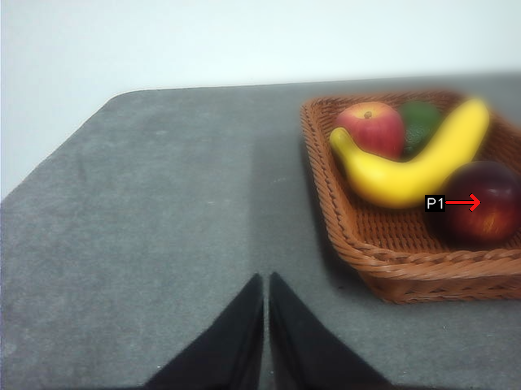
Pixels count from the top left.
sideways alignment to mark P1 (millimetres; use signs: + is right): 142
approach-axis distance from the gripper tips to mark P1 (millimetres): 129
